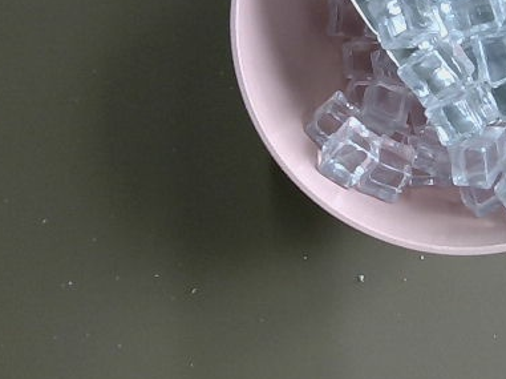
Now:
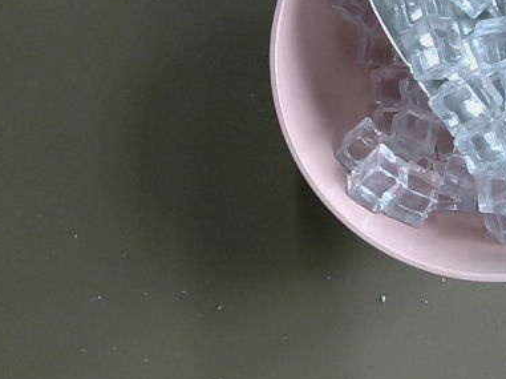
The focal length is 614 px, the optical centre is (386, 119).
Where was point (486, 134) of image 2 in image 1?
[458, 104]
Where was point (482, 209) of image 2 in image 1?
[457, 182]
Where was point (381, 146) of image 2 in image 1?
[352, 120]
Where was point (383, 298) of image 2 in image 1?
[361, 277]
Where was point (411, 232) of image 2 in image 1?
[384, 207]
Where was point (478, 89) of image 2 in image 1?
[449, 57]
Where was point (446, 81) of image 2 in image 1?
[417, 50]
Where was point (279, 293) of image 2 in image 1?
[254, 274]
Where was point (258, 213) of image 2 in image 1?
[231, 193]
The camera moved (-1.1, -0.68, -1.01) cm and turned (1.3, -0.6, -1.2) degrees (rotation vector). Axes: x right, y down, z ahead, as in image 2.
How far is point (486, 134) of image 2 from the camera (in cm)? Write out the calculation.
Match in image 1: (458, 104)
Lens distortion: small
Without the rotation = (458, 104) rotated by (-1.3, 0.6, 1.2) degrees = (465, 120)
Disparity in x = 465 - 486 = -21 px
Pixels from centre = 465 - 386 = 79 px
Depth = (focal length × move right - pixels from centre × move ahead) / disparity = (614 × (-1.1) - 79 × (-1.01)) / (-21) = (-675.4 - (-79.79)) / (-21) = -595.61 / (-21) = 28.4 cm
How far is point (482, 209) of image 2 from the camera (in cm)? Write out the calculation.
Match in image 1: (457, 182)
Lens distortion: small
Without the rotation = (457, 182) rotated by (-1.3, 0.6, 1.2) degrees = (462, 198)
Disparity in x = 462 - 482 = -20 px
Pixels from centre = 462 - 386 = 76 px
Depth = (focal length × move right - pixels from centre × move ahead) / disparity = (614 × (-1.1) - 76 × (-1.01)) / (-20) = (-675.4 - (-76.76)) / (-20) = -598.64 / (-20) = 29.9 cm
